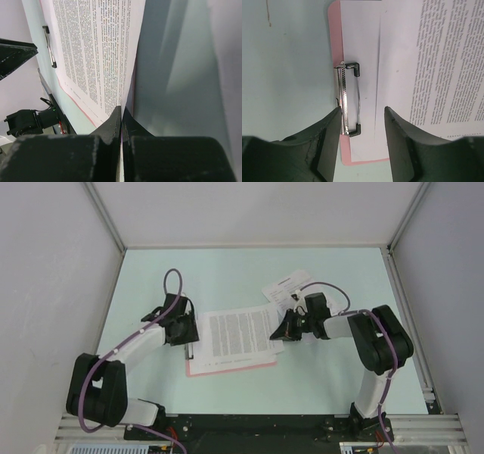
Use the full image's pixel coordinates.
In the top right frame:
Tell me how much farther the gripper must advance to line up with the folder seen at (334, 41).
1. 10.6 centimetres
2. 6.2 centimetres

2

Tell me how much farther the gripper must advance to line up with the files seen at (393, 56).
1. 1.3 centimetres
2. 6.1 centimetres
3. 2.8 centimetres
4. 0.6 centimetres

2

is it lined up with the folder seen at (334, 41) within 2 centimetres or not
1. No
2. Yes

1

